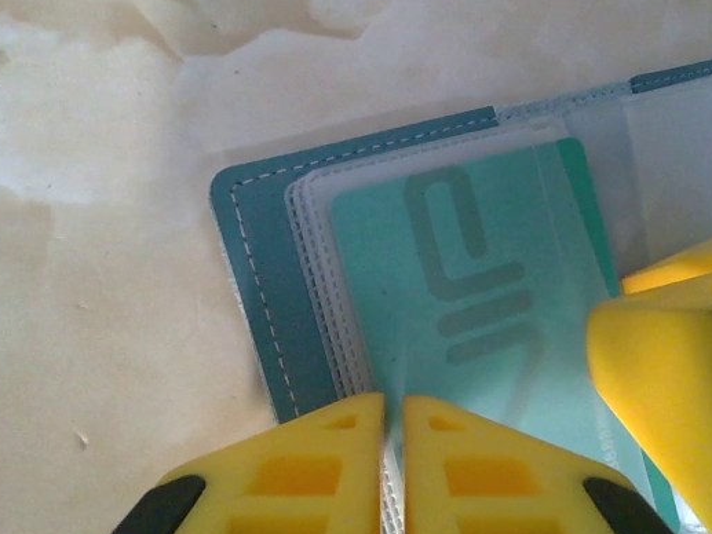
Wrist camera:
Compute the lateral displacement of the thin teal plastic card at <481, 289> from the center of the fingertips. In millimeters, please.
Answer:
Estimate: 16 millimeters to the right.
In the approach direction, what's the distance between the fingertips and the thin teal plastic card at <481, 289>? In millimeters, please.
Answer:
That'd be 17 millimeters.
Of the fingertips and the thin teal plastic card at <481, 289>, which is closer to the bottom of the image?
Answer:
The fingertips are closer to the bottom edge than the thin teal plastic card at <481, 289>.
